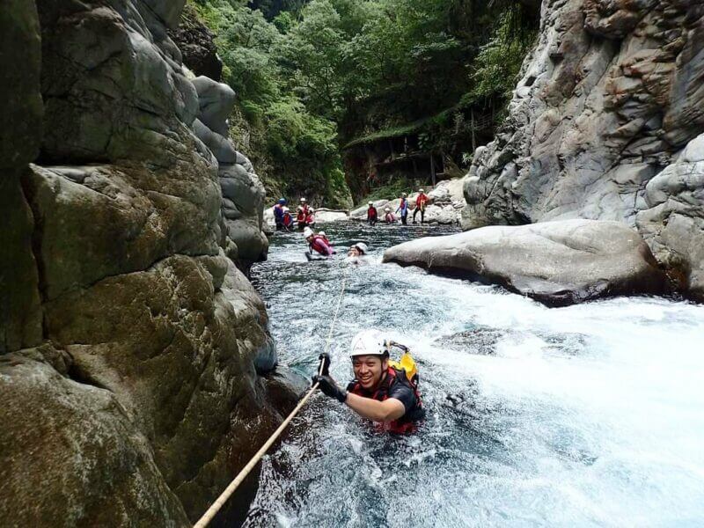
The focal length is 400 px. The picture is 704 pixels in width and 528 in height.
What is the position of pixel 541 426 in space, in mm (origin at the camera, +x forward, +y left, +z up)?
(3645, -1737, -1487)

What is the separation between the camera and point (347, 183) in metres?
38.9

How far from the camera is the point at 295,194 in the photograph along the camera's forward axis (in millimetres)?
31281

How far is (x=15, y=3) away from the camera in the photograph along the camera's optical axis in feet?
4.31

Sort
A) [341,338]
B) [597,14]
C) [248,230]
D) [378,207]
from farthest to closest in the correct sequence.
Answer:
1. [378,207]
2. [597,14]
3. [248,230]
4. [341,338]

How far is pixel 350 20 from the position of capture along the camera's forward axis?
38.4 meters

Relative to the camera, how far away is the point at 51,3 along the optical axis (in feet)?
6.91

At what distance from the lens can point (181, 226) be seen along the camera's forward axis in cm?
286

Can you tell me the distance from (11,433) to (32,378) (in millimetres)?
222

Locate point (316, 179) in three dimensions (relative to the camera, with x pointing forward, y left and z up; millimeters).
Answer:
(33281, 2981, 7029)

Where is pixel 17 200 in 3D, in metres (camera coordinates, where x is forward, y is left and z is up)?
(1.49, 1.26, 0.24)

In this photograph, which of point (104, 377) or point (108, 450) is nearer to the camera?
point (108, 450)

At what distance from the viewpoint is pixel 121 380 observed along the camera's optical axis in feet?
6.47

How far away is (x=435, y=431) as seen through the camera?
143 inches

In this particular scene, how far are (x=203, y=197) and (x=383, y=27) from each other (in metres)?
35.9

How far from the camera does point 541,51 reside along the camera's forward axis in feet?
47.9

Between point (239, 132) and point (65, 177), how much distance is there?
24.5 m

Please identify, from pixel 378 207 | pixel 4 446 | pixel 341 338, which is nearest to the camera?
pixel 4 446

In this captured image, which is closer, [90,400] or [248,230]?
[90,400]

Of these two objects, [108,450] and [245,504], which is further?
[245,504]

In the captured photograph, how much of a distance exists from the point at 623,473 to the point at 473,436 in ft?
3.63

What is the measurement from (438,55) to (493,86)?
27.1ft

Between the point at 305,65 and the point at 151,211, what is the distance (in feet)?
125
